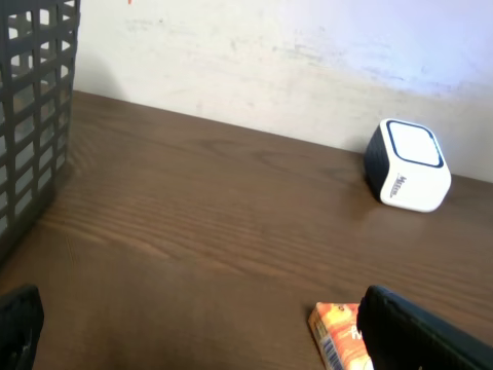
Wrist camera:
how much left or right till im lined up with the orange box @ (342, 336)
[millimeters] right: 108
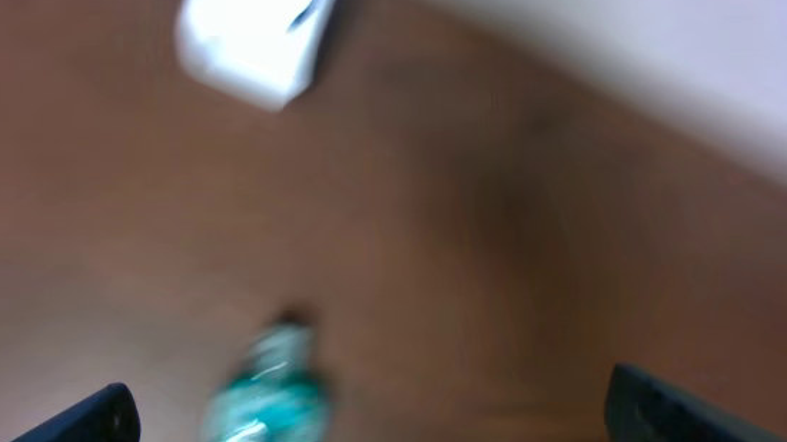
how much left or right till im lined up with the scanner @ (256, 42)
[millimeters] left: 71
